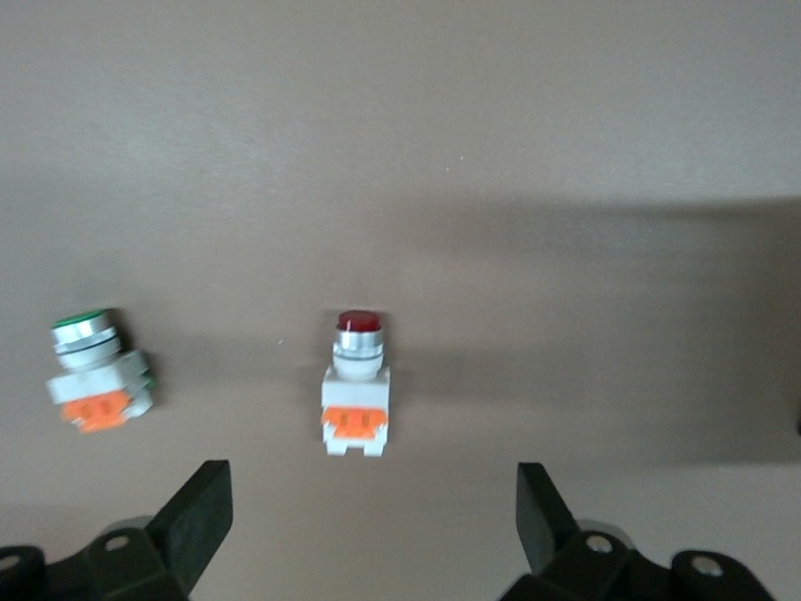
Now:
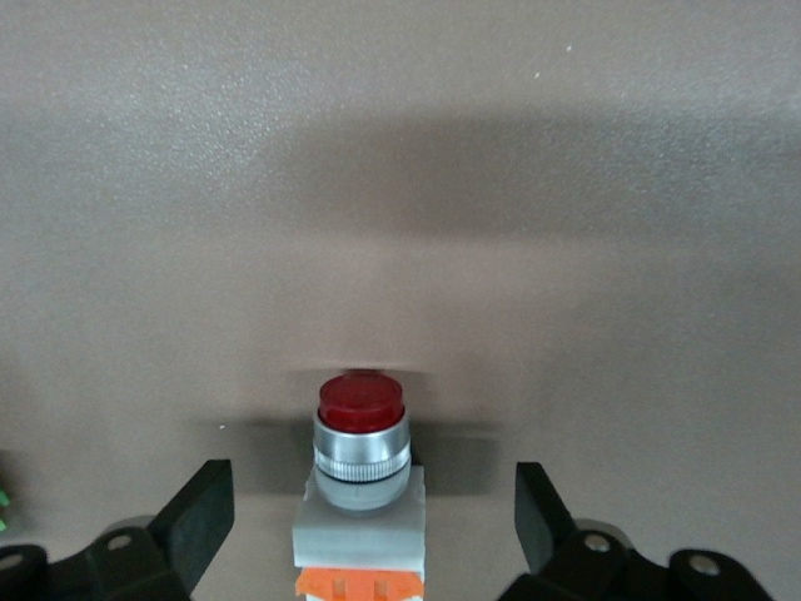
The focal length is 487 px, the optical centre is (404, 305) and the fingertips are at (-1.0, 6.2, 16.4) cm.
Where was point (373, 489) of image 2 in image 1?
[363, 363]
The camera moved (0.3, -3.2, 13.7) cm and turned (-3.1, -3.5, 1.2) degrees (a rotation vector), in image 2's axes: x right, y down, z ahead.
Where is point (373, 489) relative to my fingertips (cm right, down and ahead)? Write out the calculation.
Match in image 1: (363, 363)
Lens distortion: small
Without the rotation = (363, 363) rotated by (3.1, 3.5, -1.2) degrees = (394, 337)
Shift in y = 337 − 489 = -152 px
Pixels from centre = 337 − 305 = 32 px
Depth = (focal length × move down − pixels from centre × move ahead) / shift = (487 × (-3.2) − 32 × 13.7) / (-152) = (-1558.4 − 438.4) / (-152) = -1996.8 / (-152) = 13.1 cm
Right of the camera = (x − centre x) × depth / focal length = (373 − 404) × 13.1 / 487 = -0.8 cm
Down from the camera = (y − centre y) × depth / focal length = (489 − 305) × 13.1 / 487 = 4.9 cm
Offset = (right, down, depth) − fingertips = (-0.8, 4.9, 13.1) − (-1.0, 6.2, 16.4) = (0.2, -1.3, -3.3) cm
If I closed now, would that point be between the fingertips? maybe
